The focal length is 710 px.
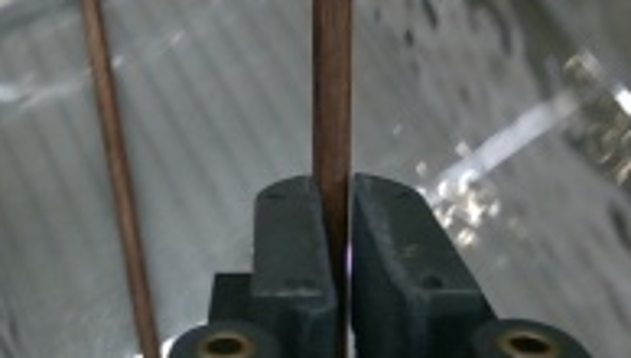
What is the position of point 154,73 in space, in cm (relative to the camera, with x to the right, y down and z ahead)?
(-5.5, -3.6, 23.8)

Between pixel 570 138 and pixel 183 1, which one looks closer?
pixel 570 138

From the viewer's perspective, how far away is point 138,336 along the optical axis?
203mm

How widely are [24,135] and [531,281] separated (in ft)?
0.549

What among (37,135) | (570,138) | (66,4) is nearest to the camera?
(570,138)

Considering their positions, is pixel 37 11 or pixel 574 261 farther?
pixel 37 11

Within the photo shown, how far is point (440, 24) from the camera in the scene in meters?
0.210

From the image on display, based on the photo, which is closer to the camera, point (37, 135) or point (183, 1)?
point (37, 135)

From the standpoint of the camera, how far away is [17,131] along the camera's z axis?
0.228 m

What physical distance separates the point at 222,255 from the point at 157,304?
2.4 cm

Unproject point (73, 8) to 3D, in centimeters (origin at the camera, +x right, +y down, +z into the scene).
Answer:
(-8.7, -6.1, 24.8)

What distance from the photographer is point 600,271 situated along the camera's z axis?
0.667 ft

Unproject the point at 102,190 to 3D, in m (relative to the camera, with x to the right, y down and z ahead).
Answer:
(-0.068, 0.004, 0.221)

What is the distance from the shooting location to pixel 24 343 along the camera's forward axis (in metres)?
0.200

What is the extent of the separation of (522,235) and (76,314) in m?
0.137

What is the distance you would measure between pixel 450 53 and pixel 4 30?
0.502 feet

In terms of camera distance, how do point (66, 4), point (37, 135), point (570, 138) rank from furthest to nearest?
point (66, 4), point (37, 135), point (570, 138)

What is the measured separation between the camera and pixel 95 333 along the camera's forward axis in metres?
0.203

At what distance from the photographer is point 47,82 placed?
0.235 meters

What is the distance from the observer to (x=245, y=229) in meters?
0.218

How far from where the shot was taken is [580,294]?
210mm

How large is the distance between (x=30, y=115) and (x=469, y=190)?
0.478 feet

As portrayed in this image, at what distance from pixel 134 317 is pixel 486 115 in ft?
0.393
